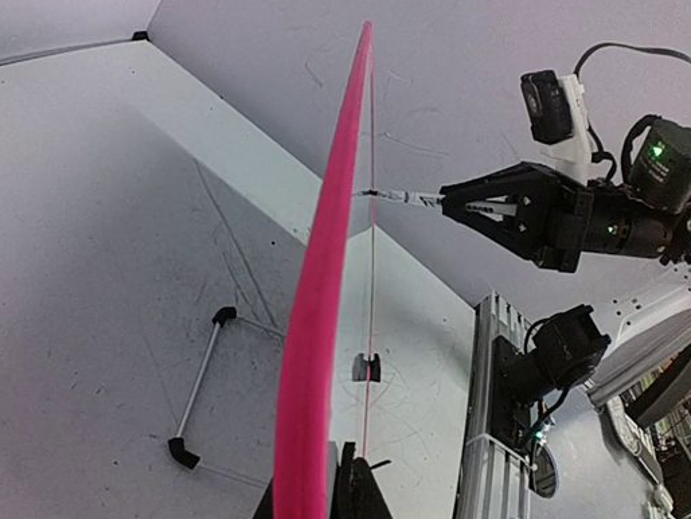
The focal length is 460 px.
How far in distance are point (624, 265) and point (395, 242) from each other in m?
0.382

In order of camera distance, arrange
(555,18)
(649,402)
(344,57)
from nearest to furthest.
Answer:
1. (555,18)
2. (344,57)
3. (649,402)

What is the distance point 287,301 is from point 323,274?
40.5cm

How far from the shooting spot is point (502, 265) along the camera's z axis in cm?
71.2

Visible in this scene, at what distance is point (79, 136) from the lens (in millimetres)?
424

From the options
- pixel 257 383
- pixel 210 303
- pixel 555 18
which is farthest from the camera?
pixel 555 18

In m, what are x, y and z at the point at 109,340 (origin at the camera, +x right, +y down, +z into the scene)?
(-0.177, 0.063, 0.311)

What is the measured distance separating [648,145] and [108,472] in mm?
445

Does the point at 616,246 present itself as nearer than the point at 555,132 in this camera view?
No

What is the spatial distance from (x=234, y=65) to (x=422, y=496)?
663 millimetres

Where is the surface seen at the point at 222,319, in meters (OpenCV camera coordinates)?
(-0.109, 0.054, 0.397)

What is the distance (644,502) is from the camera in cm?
65.2

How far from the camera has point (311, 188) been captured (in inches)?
25.67

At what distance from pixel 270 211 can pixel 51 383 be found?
1.133 feet

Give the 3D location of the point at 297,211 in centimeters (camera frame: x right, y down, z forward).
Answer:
(-6.2, -6.2, 59.0)

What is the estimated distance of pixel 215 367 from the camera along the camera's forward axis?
14.17 inches

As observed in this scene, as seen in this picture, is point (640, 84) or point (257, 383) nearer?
point (257, 383)

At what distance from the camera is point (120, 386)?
0.965 feet

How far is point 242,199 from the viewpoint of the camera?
53.3 centimetres

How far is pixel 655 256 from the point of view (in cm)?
34.0

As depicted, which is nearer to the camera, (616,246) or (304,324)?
(304,324)

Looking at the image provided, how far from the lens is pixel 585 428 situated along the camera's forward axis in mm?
686

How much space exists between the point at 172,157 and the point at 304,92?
261 millimetres
